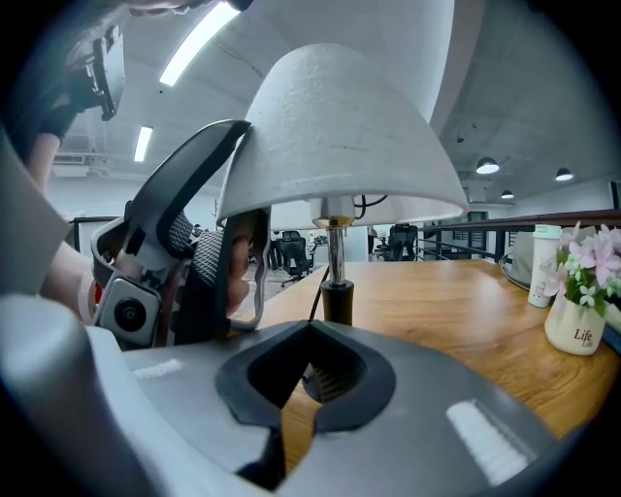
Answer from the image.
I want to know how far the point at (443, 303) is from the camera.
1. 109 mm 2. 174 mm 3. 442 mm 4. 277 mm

4.

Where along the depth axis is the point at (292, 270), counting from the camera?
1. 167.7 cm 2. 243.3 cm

2.

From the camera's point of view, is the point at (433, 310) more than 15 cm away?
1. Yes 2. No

1.

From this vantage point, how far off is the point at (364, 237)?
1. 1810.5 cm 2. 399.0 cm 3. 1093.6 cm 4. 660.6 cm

2.

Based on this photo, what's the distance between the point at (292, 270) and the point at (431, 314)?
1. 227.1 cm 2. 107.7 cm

1.

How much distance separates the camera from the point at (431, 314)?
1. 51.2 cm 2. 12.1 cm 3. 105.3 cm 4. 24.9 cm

4.

